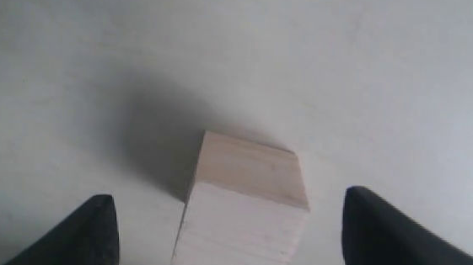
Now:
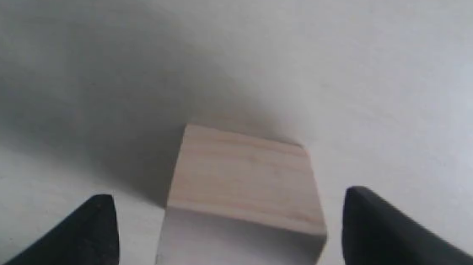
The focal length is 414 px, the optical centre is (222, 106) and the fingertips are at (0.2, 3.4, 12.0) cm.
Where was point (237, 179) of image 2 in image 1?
[244, 170]
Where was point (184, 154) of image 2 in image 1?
[204, 150]
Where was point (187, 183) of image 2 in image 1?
[208, 170]
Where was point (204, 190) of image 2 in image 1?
[221, 175]
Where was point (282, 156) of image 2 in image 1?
[277, 158]
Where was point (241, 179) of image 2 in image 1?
[247, 170]
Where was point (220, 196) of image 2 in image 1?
[232, 179]
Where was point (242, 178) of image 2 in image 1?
[248, 170]
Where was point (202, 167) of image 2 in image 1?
[219, 160]
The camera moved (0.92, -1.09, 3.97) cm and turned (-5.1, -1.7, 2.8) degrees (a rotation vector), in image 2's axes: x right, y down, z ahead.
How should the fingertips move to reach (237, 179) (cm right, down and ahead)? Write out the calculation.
Same point in image 1: (244, 170)
Lens distortion: small
Corrected for the turn = (244, 170) rotated by (5.1, 1.7, -2.8) degrees = (258, 131)
Parallax in y = 131 - 179 = -48 px
Pixels from centre = 131 - 106 = 25 px
Depth = (focal length * move down - pixels from centre * move ahead) / parallax = (414 * (-1.09) - 25 * 3.97) / (-48) = (-451.26 - 99.25) / (-48) = -550.51 / (-48) = 11.5 cm
Right of the camera = (x - centre x) * depth / focal length = (237 - 222) * 11.5 / 414 = 0.4 cm
Down from the camera = (y - centre y) * depth / focal length = (179 - 106) * 11.5 / 414 = 2.0 cm
From the fingertips = (right, down, depth) - fingertips = (0.4, 2.0, 11.5) - (0.2, 3.4, 12.0) = (0.2, -1.4, -0.5) cm
If I closed now, would that point be between the fingertips? maybe
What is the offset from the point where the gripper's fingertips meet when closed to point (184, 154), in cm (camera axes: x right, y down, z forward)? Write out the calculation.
Same point in image 1: (204, 150)
Lens distortion: small
Corrected for the turn = (204, 150) rotated by (5.1, 1.7, -2.8) degrees = (218, 113)
Parallax in y = 113 - 154 = -41 px
Pixels from centre = 113 - 106 = 7 px
Depth = (focal length * move down - pixels from centre * move ahead) / parallax = (414 * (-1.09) - 7 * 3.97) / (-41) = (-451.26 - 27.79) / (-41) = -479.05 / (-41) = 11.7 cm
Right of the camera = (x - centre x) * depth / focal length = (184 - 222) * 11.7 / 414 = -1.1 cm
Down from the camera = (y - centre y) * depth / focal length = (154 - 106) * 11.7 / 414 = 1.4 cm
From the fingertips = (right, down, depth) - fingertips = (-1.1, 1.4, 11.7) - (0.2, 3.4, 12.0) = (-1.3, -2.0, -0.3) cm
If I closed now, would that point be between the fingertips? no
